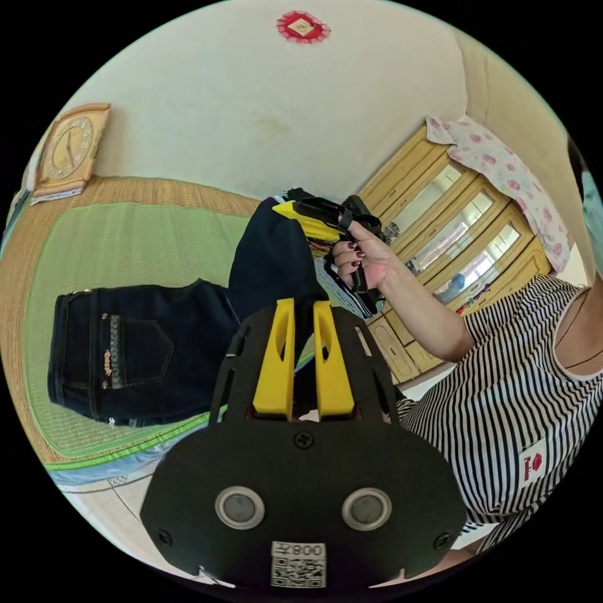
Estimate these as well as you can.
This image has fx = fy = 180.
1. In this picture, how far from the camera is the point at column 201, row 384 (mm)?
Around 330 millimeters.
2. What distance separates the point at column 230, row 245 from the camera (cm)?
69.9 centimeters, roughly.
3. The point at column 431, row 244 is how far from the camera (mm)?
Maybe 1284 millimeters.
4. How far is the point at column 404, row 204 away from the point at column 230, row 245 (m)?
It comes to 1.536 meters.
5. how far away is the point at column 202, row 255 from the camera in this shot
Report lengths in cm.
About 57.7 centimeters.
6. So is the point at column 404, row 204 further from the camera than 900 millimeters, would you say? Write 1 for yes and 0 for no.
1
